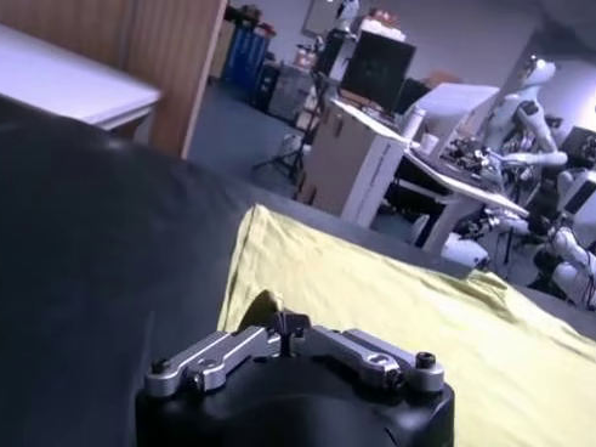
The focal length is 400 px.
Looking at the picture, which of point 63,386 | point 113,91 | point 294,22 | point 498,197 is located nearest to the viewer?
point 63,386

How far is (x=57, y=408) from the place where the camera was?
207 mm

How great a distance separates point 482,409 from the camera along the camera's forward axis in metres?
0.360

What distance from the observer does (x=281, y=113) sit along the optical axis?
5904 millimetres

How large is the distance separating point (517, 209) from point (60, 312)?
1583mm

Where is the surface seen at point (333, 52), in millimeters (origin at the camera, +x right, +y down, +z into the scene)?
(253, -1256, 2994)

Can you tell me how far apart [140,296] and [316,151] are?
5.027 feet

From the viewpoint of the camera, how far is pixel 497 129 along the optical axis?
2808 mm

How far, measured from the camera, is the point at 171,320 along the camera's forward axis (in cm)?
30.8

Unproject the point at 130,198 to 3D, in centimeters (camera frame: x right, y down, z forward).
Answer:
(-19.9, -3.0, 45.9)

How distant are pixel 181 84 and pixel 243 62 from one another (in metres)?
6.182

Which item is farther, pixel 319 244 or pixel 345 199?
pixel 345 199

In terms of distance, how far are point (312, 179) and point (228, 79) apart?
5856 millimetres

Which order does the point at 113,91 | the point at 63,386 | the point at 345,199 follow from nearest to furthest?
the point at 63,386
the point at 113,91
the point at 345,199

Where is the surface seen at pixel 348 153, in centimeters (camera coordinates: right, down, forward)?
(17.3, -24.1, 140.8)

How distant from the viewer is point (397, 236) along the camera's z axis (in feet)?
10.876

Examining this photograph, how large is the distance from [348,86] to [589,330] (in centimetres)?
180.0

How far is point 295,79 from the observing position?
18.467 ft

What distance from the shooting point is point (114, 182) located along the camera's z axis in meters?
0.476

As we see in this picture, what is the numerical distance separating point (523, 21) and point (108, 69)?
7937 mm

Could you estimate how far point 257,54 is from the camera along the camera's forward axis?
6656 millimetres

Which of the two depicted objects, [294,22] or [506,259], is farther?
[294,22]

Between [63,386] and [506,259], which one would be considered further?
[506,259]
